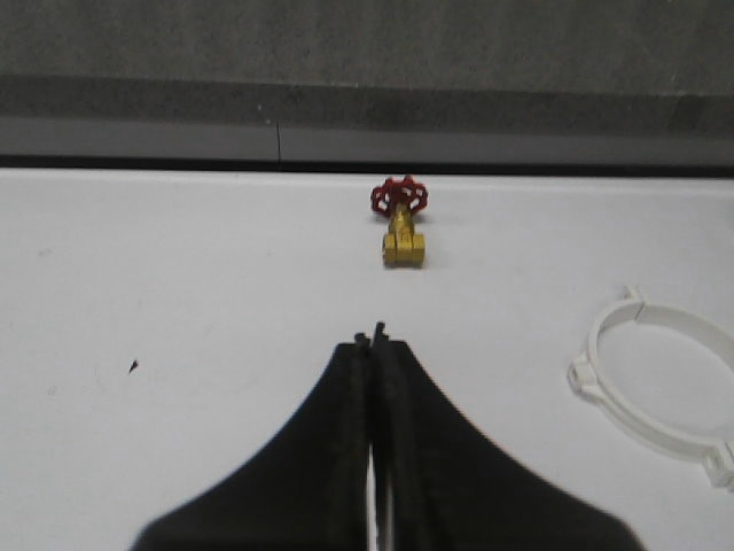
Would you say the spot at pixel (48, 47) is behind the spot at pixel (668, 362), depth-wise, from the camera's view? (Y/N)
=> Y
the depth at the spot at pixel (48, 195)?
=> 52.8 cm
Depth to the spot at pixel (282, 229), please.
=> 50.9 cm
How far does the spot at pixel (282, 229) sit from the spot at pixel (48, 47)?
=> 27.7 cm
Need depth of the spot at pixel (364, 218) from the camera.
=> 52.5 cm
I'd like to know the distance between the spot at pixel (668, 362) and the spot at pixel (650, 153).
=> 25.1 cm
